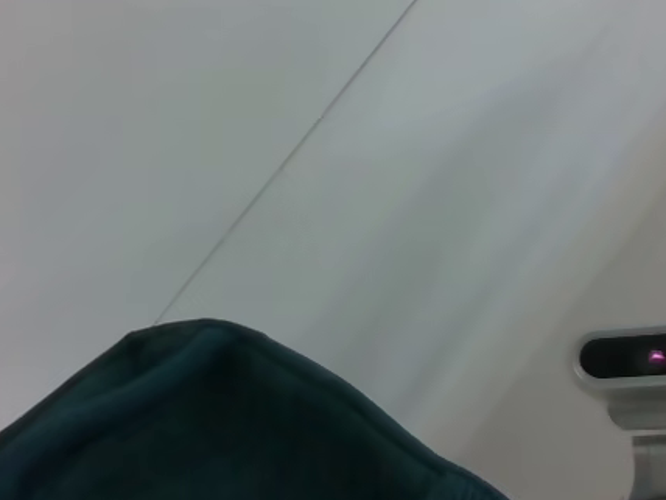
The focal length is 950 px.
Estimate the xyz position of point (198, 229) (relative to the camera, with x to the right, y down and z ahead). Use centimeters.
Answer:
(-10.0, -1.5, 69.8)

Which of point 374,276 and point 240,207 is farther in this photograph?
point 374,276

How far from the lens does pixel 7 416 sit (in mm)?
657

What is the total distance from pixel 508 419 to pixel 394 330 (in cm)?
61.2

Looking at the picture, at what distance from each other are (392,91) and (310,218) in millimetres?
128

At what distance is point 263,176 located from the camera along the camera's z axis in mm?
720

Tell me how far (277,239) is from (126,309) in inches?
6.09

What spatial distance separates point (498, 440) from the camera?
163.6 cm

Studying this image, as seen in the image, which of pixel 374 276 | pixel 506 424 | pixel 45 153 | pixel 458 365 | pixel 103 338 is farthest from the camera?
pixel 506 424

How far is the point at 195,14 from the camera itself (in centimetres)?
56.5

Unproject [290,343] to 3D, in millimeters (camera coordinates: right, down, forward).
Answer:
(-42, 92, 926)

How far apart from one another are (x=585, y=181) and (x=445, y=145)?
18.04 inches

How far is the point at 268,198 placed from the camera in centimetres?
74.5

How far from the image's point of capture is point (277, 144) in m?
0.709

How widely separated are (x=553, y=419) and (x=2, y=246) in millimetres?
1240

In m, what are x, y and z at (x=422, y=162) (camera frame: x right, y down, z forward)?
(0.086, -0.084, 0.909)

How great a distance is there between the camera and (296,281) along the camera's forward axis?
859 millimetres

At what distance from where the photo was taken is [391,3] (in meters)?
0.712

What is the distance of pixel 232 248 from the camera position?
0.747m

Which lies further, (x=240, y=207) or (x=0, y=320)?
(x=240, y=207)

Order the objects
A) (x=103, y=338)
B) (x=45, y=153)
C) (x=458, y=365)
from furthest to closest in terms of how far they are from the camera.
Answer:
(x=458, y=365) > (x=103, y=338) > (x=45, y=153)

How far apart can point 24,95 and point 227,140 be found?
180mm
